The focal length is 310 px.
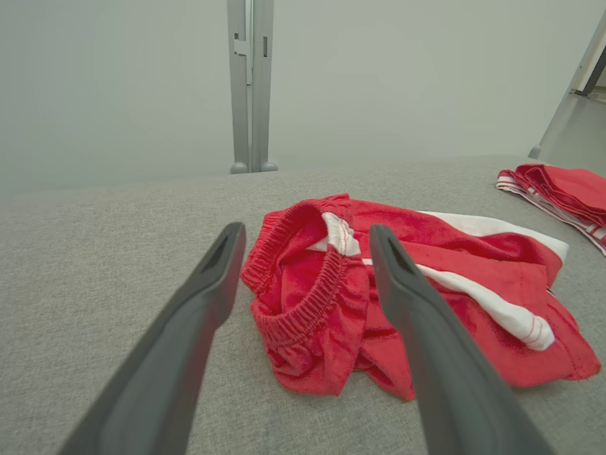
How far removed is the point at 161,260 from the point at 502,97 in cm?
97.4

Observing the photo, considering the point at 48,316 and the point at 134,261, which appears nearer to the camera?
the point at 48,316

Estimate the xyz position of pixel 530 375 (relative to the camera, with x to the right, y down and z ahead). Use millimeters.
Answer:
(134, 87, 180)

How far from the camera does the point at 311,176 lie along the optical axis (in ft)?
1.351

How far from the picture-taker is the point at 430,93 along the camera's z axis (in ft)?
2.482

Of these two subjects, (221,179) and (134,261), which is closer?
(134,261)

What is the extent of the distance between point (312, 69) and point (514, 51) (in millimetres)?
553

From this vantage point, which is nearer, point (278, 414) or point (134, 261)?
point (278, 414)

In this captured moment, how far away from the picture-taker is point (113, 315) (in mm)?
209

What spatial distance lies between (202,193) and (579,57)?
3.695ft

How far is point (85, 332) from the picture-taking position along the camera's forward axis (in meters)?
0.197

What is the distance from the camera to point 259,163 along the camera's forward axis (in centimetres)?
72.1

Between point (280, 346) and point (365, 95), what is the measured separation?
0.672 m

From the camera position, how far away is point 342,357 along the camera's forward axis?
0.541ft

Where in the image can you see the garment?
(449, 305)

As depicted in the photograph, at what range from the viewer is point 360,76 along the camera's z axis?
67.2 centimetres

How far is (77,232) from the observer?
0.897 ft

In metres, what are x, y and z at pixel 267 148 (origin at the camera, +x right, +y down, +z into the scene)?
(-0.081, -0.182, 0.703)
